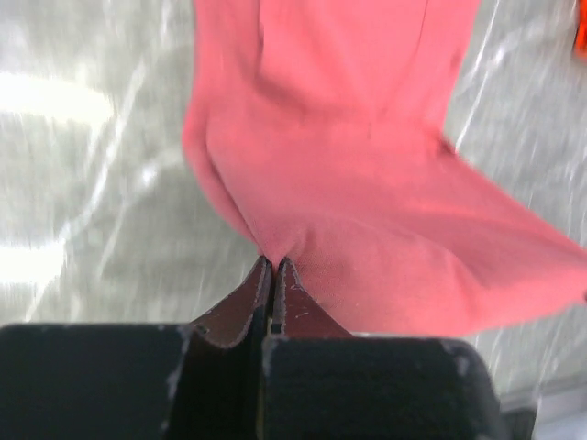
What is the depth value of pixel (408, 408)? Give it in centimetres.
2.9

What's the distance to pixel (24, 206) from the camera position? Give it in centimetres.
22.9

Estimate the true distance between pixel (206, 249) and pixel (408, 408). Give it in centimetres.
26.7

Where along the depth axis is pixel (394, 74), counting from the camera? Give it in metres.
0.318

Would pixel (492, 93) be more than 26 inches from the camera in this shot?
No.

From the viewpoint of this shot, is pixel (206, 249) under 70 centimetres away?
Yes.

